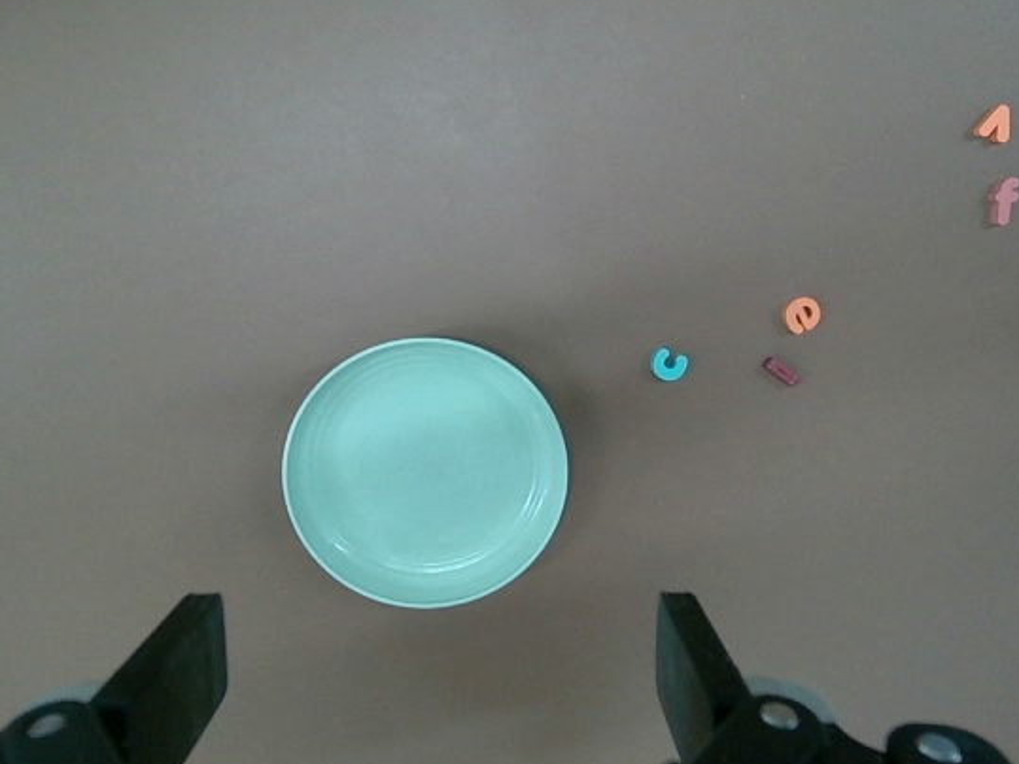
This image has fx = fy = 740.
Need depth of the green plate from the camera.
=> Roughly 527 millimeters.
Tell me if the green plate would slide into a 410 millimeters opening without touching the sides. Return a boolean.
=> true
